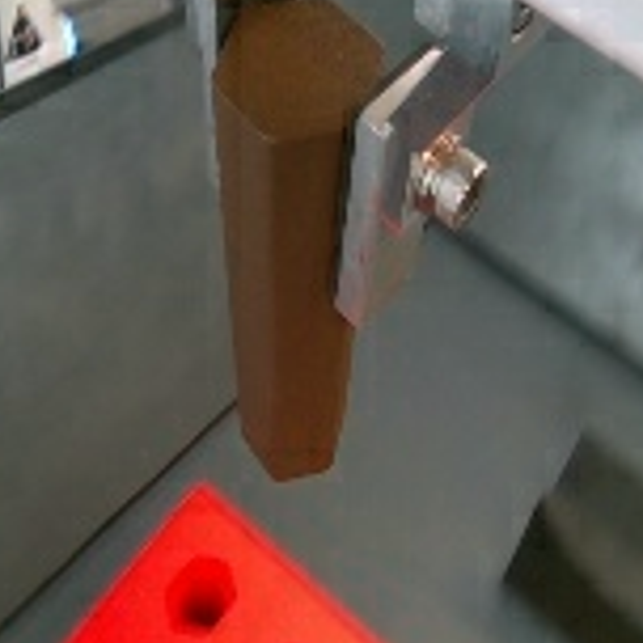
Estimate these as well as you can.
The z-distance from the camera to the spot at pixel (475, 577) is 46 centimetres.
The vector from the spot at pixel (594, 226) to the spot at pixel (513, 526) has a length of 24 centimetres.
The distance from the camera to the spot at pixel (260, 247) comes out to 13 centimetres.
